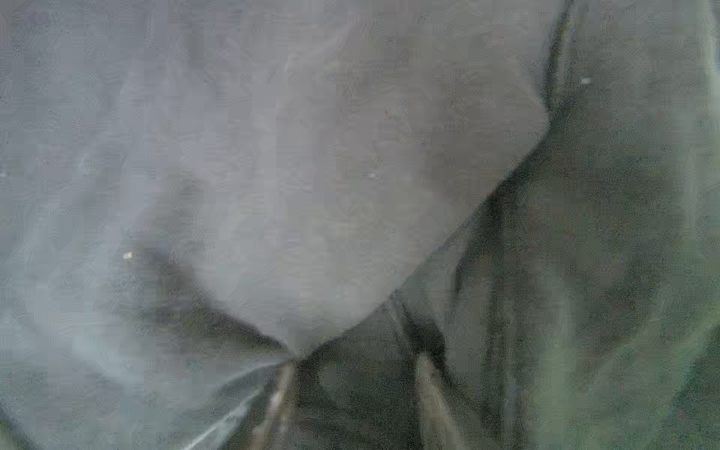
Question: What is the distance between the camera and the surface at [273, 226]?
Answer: 8.7 cm or so.

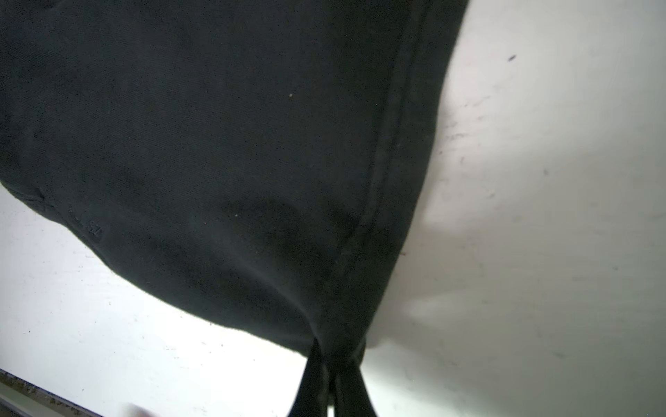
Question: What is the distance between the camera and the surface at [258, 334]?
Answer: 12.5 cm or so.

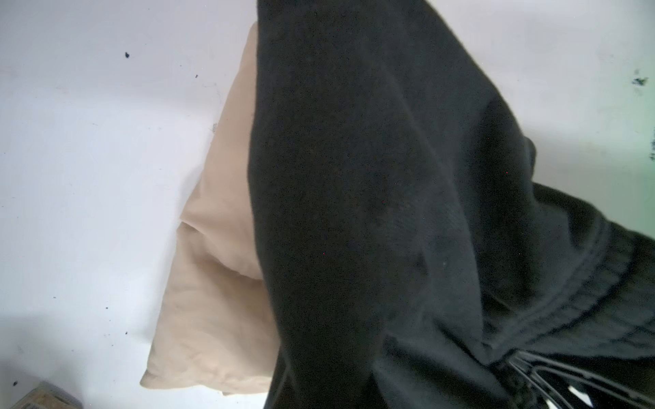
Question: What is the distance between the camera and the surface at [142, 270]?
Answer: 22.2 cm or so.

